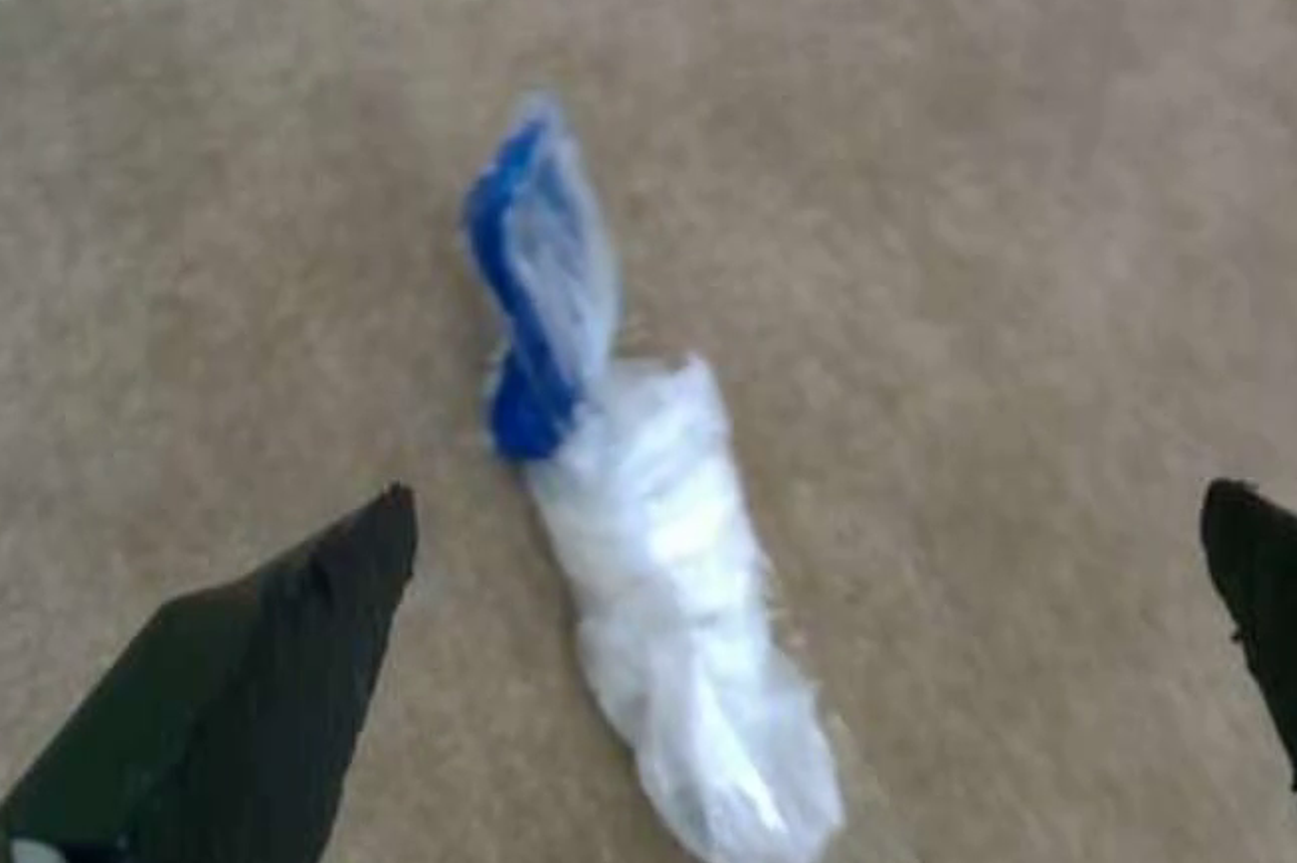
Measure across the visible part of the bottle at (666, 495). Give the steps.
Actual size ≈ 5.7 cm
Opposite edges: (550, 542), (736, 467)
Apparent size = √((736 − 550)² + (542 − 467)²) = 201 px
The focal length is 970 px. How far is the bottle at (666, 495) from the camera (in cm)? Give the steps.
Depth = focal length × actual size ÷ apparent size = 970 × 5.7 ÷ 201 = 27.5 cm
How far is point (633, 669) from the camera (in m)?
0.273
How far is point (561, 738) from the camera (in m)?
0.270
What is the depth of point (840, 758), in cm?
30.5
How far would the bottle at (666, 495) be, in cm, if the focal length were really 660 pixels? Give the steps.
Depth = focal length × actual size ÷ apparent size = 660 × 5.7 ÷ 201 = 18.7 cm
